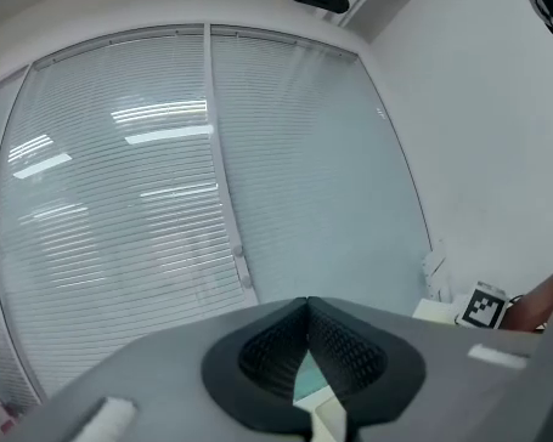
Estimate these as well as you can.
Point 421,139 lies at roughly 0.849 m from the camera.
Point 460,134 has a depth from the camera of 0.629 m.
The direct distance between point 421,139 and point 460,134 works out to 0.245 m.
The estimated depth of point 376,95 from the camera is 0.919 m.
